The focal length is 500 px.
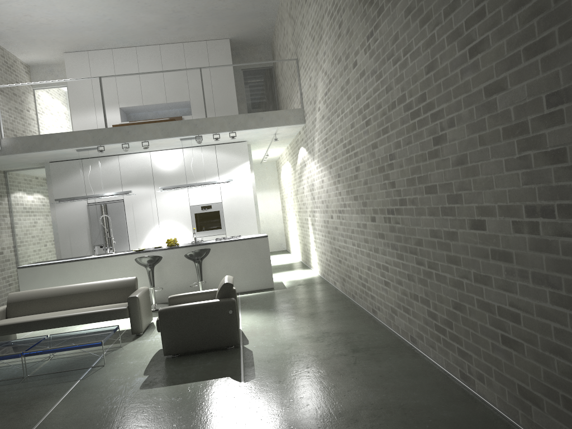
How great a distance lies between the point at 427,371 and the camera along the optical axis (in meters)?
4.02

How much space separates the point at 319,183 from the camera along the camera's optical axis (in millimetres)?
8807

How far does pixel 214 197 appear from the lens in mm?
10820

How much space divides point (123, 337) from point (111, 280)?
100cm

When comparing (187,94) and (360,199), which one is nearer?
(360,199)

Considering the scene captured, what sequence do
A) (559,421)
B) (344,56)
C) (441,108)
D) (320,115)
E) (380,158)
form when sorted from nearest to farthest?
(559,421) → (441,108) → (380,158) → (344,56) → (320,115)

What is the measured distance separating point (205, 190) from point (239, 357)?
6219 mm

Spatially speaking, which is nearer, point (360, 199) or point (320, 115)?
point (360, 199)

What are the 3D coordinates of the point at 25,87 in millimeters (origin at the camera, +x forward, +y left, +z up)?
(12764, 6714, 3274)

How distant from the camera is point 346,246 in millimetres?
7209

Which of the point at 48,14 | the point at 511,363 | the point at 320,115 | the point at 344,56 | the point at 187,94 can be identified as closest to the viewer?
the point at 511,363

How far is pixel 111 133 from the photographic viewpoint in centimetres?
914

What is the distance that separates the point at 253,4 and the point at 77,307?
7.52 m

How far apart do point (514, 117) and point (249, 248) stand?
22.1 ft

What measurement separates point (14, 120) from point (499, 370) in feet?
40.0

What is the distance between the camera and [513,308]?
9.39ft

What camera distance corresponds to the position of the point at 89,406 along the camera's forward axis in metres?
4.16

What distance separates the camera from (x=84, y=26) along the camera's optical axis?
436 inches

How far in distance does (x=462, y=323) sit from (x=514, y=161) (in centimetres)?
141

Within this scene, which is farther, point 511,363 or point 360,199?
point 360,199

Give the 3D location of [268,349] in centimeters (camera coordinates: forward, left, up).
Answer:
(518, 18, -142)

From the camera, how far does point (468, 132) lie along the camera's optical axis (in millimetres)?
3134

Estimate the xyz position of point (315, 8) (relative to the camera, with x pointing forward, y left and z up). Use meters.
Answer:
(7.27, -0.44, 3.03)
